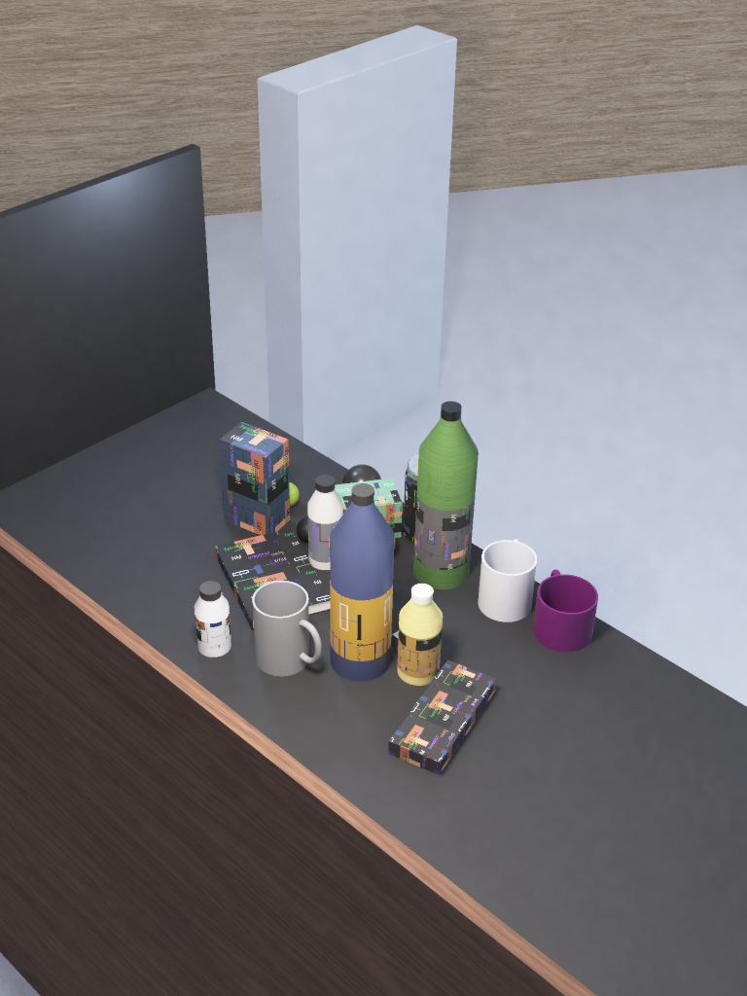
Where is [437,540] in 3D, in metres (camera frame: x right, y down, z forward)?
(0.096, 0.064, 2.056)

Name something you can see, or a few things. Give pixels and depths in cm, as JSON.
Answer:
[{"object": "bottle", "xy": [212, 621], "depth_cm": 194.2}, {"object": "book", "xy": [268, 565], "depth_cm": 212.0}]

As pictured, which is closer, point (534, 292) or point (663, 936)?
point (663, 936)

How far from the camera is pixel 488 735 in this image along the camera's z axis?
1.872 metres

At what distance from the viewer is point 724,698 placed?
1.936 metres

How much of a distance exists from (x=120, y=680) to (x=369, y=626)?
15.76 inches

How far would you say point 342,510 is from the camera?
6.898 feet

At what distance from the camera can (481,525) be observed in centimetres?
366.7

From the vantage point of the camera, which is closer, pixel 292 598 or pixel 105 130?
pixel 292 598

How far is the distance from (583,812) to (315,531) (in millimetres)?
610

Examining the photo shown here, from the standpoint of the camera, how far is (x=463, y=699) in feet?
6.199

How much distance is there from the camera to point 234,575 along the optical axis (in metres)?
2.101

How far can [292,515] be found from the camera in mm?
2257

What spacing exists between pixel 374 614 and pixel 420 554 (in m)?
0.239

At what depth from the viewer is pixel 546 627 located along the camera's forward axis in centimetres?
199.5

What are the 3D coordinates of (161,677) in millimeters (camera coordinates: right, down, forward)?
(-239, 203, 1535)

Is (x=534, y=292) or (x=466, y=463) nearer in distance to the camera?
(x=466, y=463)

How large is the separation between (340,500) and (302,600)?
0.215 meters
